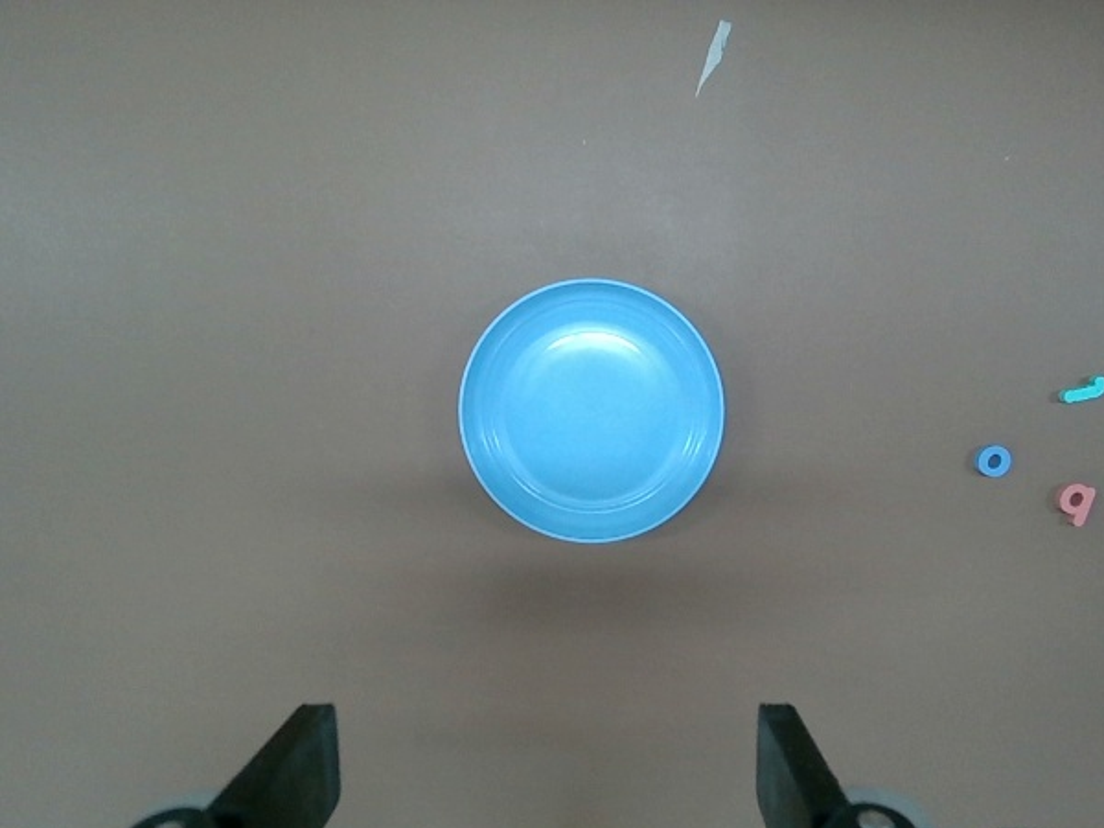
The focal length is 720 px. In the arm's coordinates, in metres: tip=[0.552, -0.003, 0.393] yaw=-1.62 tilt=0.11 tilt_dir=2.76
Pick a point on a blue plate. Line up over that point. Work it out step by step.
Blue plate: at (591, 403)
Spot straight below the gripper: (599, 433)
Offset right in the picture ~ -0.005 m
Offset up in the picture ~ 0.024 m
Picture right, in the arm's axes = (cos(yaw), sin(yaw)) = (cos(-1.62), sin(-1.62)) = (-0.049, -0.999)
Picture up, in the arm's axes = (-sin(yaw), cos(yaw)) = (0.999, -0.049)
Move = offset right * picture right + offset up * picture up = -0.005 * (-0.049, -0.999) + 0.024 * (0.999, -0.049) = (0.024, 0.004) m
Goal = tip + move = (0.552, -0.003) + (0.024, 0.004) = (0.576, 0.001) m
Distance to move = sqrt(0.024**2 + 0.004**2) = 0.024 m
Lined up already (within 0.02 m)? 0.024 >= 0.02, so no
